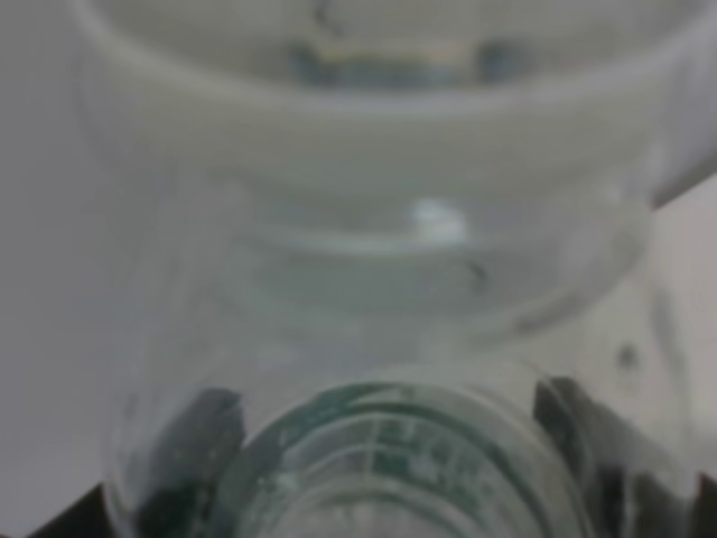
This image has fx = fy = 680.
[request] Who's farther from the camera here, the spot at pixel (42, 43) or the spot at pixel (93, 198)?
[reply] spot at pixel (93, 198)
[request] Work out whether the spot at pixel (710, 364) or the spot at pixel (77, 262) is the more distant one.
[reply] spot at pixel (77, 262)
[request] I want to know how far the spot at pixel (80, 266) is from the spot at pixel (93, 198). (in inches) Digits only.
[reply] 1.7
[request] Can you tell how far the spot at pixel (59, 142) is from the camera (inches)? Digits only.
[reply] 12.2
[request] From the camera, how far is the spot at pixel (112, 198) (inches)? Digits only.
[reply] 13.1
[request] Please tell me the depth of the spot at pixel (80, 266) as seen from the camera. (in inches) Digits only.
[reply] 14.0
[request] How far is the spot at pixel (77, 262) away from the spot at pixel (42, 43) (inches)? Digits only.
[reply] 4.6
